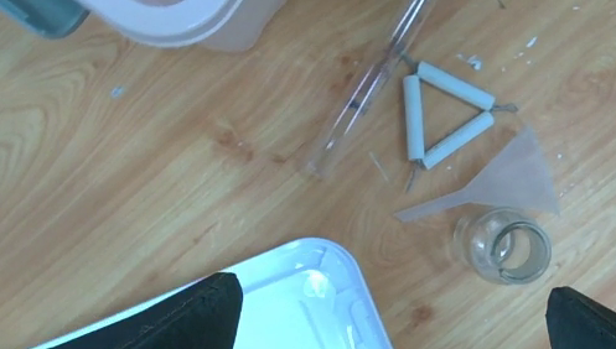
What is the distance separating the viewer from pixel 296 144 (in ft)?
1.182

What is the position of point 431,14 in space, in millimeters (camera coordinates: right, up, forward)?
(82, 105, 354)

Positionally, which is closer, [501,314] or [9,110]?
[501,314]

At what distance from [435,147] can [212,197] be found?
150 mm

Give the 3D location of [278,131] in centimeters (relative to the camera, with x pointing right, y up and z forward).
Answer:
(-1.8, 2.7, 36.1)

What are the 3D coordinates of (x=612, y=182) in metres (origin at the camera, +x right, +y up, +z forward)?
(0.209, -0.004, 0.340)

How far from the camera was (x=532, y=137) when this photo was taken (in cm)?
33.7

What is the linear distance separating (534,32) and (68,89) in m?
0.305

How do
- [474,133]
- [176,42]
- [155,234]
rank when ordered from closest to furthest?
[176,42] → [474,133] → [155,234]

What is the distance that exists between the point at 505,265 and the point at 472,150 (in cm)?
9.3

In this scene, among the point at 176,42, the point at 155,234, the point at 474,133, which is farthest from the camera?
the point at 155,234

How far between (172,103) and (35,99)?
8.6 cm

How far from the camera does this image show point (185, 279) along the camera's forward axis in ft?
1.199

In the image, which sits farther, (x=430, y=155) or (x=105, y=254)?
(x=105, y=254)

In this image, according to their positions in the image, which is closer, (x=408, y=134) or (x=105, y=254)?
(x=408, y=134)

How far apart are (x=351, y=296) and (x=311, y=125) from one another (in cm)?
11.5

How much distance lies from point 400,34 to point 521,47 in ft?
0.266

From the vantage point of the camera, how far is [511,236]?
27.5 cm

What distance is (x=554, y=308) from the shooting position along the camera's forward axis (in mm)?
130

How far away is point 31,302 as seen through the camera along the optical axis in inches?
14.71

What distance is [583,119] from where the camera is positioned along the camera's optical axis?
1.125 feet

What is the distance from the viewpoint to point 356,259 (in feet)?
1.165

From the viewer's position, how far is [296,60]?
14.22 inches
